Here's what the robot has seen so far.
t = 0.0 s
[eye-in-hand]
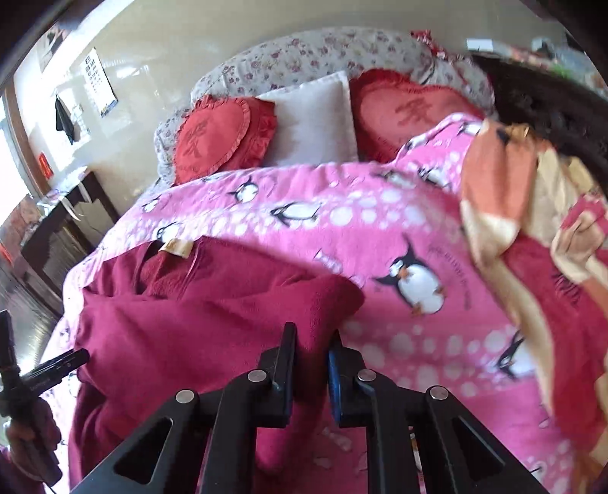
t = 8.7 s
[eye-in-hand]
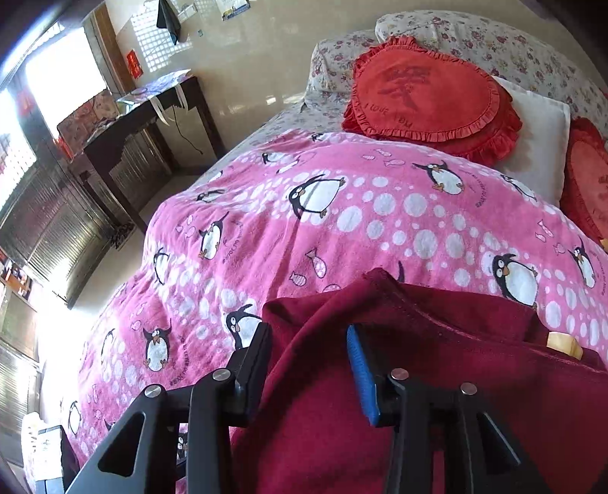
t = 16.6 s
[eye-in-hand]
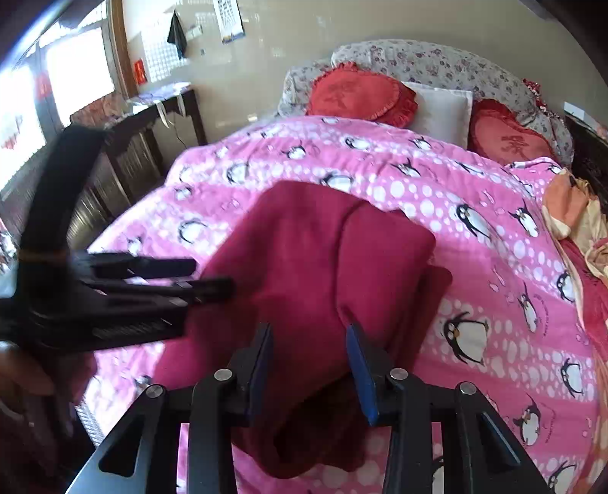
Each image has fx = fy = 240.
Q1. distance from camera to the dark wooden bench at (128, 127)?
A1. about 1039 mm

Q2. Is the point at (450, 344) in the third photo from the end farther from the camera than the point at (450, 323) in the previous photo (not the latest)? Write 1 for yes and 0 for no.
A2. 1

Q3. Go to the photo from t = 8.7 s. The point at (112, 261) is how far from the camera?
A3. about 1357 mm

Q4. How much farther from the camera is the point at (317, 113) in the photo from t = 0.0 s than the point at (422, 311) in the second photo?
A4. 457 mm

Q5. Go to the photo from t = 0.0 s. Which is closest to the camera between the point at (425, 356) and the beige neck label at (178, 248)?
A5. the point at (425, 356)

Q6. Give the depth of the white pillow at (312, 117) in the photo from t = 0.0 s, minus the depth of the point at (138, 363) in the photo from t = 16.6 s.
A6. 376 mm

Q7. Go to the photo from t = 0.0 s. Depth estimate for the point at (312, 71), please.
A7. about 605 mm

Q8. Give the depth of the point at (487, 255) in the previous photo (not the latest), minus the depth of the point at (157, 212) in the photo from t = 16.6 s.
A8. -230 mm

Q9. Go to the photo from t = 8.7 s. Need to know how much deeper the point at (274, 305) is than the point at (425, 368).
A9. about 56 mm

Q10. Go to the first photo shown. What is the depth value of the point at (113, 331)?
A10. about 158 mm

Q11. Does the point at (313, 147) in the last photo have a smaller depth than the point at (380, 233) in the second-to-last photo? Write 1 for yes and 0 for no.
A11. 0

